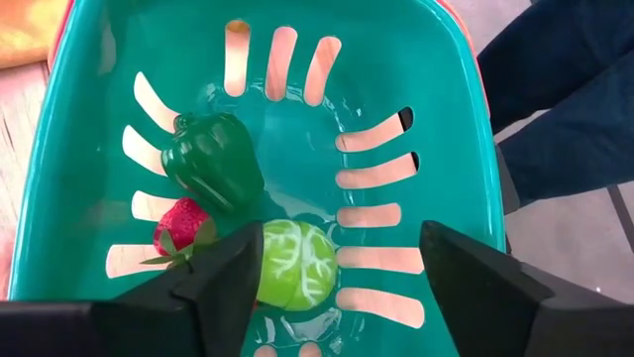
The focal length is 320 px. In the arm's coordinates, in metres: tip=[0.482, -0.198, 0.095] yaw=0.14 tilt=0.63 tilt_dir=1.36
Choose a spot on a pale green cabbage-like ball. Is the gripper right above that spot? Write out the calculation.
Pale green cabbage-like ball: pixel (298, 278)
Going straight down, the gripper lands at: (316, 244)
Error right in the picture ≈ -0.009 m
Error up in the picture ≈ -0.016 m
Picture right, in the arm's axes = (cos(yaw), sin(yaw)) = (cos(0.14), sin(0.14)) = (0.990, 0.140)
Picture up, in the arm's axes = (-sin(yaw), cos(yaw)) = (-0.140, 0.990)
Move = error right × picture right + error up × picture up = -0.009 × (0.990, 0.140) + (-0.016) × (-0.140, 0.990) = (-0.007, -0.017) m
Target = tip + move = (0.482, -0.198) + (-0.007, -0.017) = (0.475, -0.215) m
Length of the move = √((-0.007)² + (-0.017)²) = 0.018 m
Lined up (within 0.02 m)? 0.018 < 0.02, so yes
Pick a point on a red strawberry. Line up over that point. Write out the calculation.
Red strawberry: pixel (183, 218)
Going straight down, the gripper lands at: (316, 244)
Error right in the picture ≈ -0.066 m
Error up in the picture ≈ 0.013 m
Picture right, in the arm's axes = (cos(yaw), sin(yaw)) = (cos(0.14), sin(0.14)) = (0.990, 0.140)
Picture up, in the arm's axes = (-sin(yaw), cos(yaw)) = (-0.140, 0.990)
Move = error right × picture right + error up × picture up = -0.066 × (0.990, 0.140) + 0.013 × (-0.140, 0.990) = (-0.067, 0.004) m
Target = tip + move = (0.482, -0.198) + (-0.067, 0.004) = (0.415, -0.194) m
Length of the move = √((-0.067)² + 0.004²) = 0.067 m
Already lined up (within 0.02 m)? 0.067 ≥ 0.02, so no
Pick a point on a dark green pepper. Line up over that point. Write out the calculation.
Dark green pepper: pixel (210, 163)
Going straight down, the gripper lands at: (316, 244)
Error right in the picture ≈ -0.053 m
Error up in the picture ≈ 0.042 m
Picture right, in the arm's axes = (cos(yaw), sin(yaw)) = (cos(0.14), sin(0.14)) = (0.990, 0.140)
Picture up, in the arm's axes = (-sin(yaw), cos(yaw)) = (-0.140, 0.990)
Move = error right × picture right + error up × picture up = -0.053 × (0.990, 0.140) + 0.042 × (-0.140, 0.990) = (-0.058, 0.034) m
Target = tip + move = (0.482, -0.198) + (-0.058, 0.034) = (0.424, -0.164) m
Length of the move = √((-0.058)² + 0.034²) = 0.067 m
Already lined up (within 0.02 m)? 0.067 ≥ 0.02, so no
